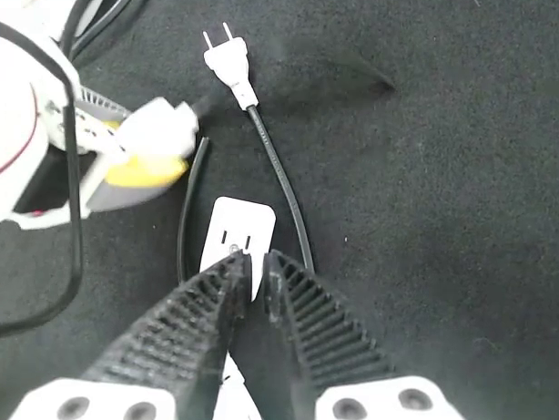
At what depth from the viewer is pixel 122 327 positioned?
8.58 inches

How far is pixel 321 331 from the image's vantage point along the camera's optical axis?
96mm

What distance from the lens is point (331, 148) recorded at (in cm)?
21.6

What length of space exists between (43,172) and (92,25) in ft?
0.465

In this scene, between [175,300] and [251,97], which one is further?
[251,97]

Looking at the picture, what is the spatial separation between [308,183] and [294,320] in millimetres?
122

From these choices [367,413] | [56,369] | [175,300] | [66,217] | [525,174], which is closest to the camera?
[367,413]

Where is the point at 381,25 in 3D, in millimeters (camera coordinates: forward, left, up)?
(222, -55, 99)

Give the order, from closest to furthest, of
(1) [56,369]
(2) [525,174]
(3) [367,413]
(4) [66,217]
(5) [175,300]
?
1. (3) [367,413]
2. (5) [175,300]
3. (4) [66,217]
4. (2) [525,174]
5. (1) [56,369]

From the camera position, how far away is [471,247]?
197mm

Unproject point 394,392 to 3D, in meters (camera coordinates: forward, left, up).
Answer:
(0.077, -0.021, -0.033)

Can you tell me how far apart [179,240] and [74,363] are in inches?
3.33

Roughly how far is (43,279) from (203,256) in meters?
0.099

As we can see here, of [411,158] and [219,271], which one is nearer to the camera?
[219,271]

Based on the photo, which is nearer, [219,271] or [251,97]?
[219,271]

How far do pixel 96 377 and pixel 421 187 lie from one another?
6.64 inches

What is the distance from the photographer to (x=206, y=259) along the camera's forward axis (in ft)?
0.662

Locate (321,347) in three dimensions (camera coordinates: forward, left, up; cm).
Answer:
(9.1, -0.9, -3.0)

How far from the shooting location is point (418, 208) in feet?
0.667

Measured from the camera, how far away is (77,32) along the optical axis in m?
0.253

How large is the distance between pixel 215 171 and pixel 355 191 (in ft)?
0.249

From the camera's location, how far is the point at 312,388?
8.1 cm

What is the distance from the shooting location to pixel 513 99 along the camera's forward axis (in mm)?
204
